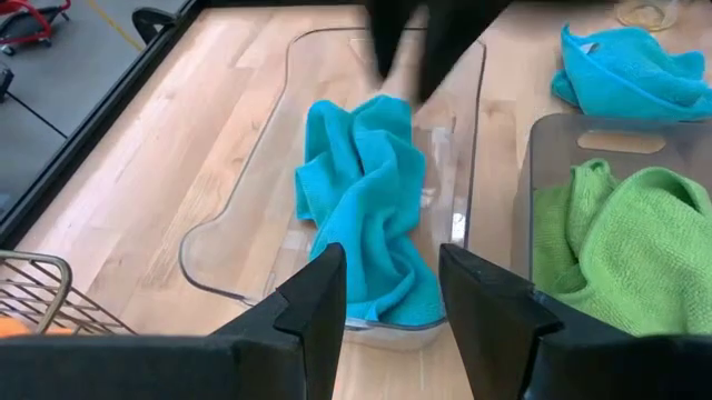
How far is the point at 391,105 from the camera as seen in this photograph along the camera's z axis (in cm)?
36.5

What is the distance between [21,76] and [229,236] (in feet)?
10.187

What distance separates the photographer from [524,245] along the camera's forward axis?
236mm

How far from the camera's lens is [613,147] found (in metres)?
0.277

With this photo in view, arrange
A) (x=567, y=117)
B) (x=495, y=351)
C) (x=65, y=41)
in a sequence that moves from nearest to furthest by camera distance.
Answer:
(x=495, y=351) < (x=567, y=117) < (x=65, y=41)

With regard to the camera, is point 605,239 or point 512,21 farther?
point 512,21

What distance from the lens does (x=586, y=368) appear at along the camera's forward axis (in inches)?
1.84

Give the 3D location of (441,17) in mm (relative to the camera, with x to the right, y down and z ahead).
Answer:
(37, -84, 160)

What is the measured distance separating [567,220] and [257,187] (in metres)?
0.284

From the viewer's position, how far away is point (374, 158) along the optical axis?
30.0 cm

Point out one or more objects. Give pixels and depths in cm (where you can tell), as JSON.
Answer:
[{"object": "clear plastic rectangular tray", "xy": [246, 222]}, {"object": "crumpled teal-blue microfiber towel", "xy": [367, 200], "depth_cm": 27.6}]

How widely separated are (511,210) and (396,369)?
17.0 centimetres

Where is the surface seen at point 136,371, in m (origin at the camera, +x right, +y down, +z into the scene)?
(-0.022, 0.017, 0.035)

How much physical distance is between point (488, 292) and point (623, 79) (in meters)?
0.369

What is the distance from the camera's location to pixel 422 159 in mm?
344

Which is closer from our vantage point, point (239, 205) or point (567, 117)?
point (567, 117)

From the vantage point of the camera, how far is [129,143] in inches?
17.39

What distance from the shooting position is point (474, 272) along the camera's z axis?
8.3 centimetres
